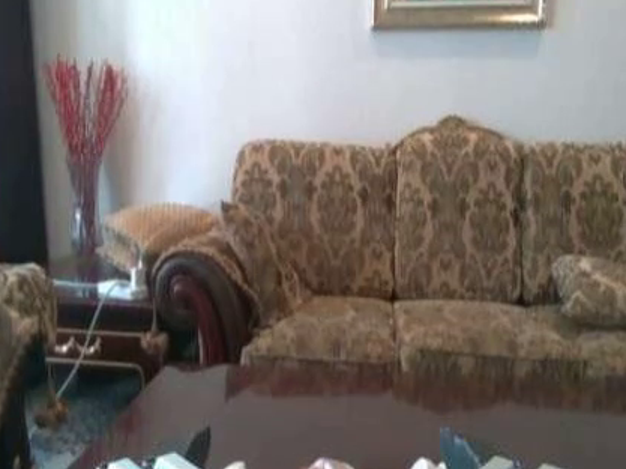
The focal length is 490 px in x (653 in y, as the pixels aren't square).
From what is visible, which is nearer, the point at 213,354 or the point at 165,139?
the point at 213,354

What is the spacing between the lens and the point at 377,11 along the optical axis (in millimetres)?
2336

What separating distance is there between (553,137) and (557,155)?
0.279 metres

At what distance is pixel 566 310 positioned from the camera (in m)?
1.674

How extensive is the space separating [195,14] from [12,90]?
0.938 m

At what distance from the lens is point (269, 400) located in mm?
1007

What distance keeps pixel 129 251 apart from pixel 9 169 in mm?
835

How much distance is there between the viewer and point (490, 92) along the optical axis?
91.58 inches

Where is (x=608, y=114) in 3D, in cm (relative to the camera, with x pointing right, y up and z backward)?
(135.0, 40.7, -227.2)

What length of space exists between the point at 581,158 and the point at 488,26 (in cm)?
63.1

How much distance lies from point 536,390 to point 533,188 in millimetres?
1147

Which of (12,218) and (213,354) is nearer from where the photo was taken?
(213,354)

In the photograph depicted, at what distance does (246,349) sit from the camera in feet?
5.191

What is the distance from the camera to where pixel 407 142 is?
2.175 metres

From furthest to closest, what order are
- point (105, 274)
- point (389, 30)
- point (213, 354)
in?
point (389, 30)
point (105, 274)
point (213, 354)

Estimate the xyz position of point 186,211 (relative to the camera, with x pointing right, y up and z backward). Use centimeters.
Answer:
(-57.4, 8.0, -220.0)

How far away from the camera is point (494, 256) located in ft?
6.668

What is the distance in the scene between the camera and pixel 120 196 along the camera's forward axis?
2.545 m

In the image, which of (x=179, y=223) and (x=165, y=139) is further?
(x=165, y=139)

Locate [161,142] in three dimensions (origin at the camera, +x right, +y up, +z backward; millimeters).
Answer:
(-782, 356, -2505)

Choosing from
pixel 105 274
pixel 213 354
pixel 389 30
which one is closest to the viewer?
pixel 213 354

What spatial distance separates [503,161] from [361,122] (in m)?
0.676

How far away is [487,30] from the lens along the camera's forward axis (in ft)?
7.603
